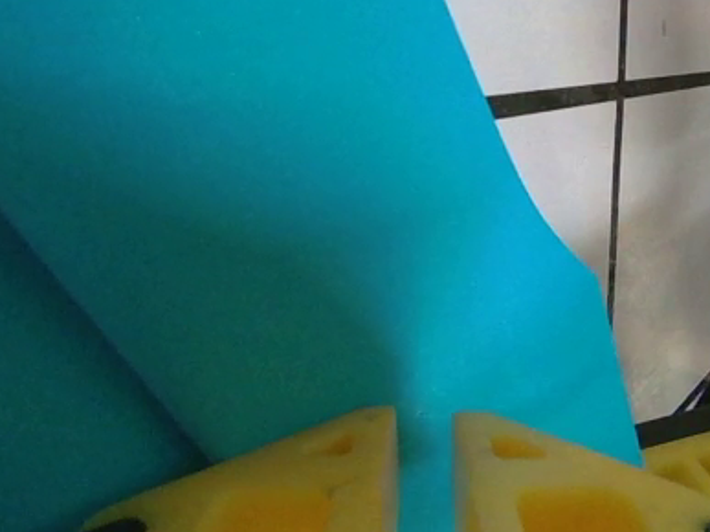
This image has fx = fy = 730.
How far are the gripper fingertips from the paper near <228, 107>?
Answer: 5.1 cm
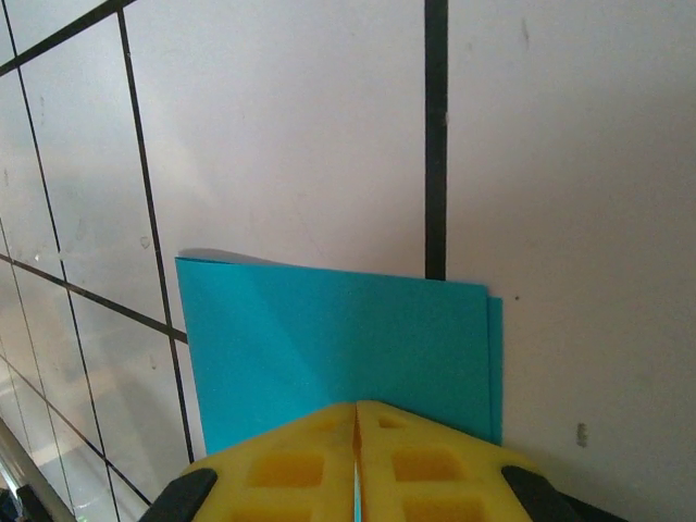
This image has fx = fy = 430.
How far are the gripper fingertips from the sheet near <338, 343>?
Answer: 1.8 cm
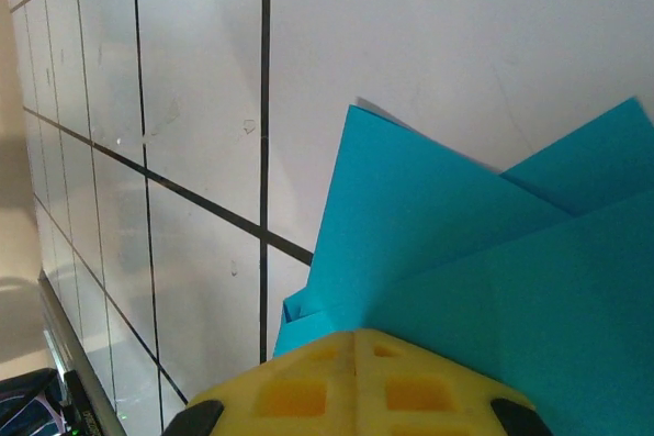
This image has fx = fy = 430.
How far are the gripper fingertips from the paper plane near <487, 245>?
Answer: 4.2 cm
